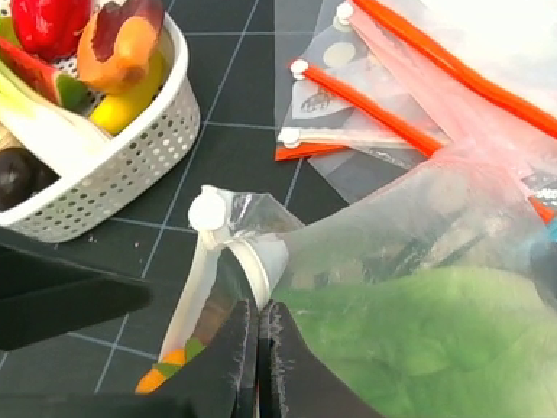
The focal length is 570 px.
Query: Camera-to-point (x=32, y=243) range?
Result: Around 21.4 centimeters.
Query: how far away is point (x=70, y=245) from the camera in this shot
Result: Around 50.6 centimeters.
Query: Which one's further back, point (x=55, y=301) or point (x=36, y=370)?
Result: Point (x=36, y=370).
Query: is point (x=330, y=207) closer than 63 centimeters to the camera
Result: Yes.
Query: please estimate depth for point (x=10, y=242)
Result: Around 20.4 centimeters.
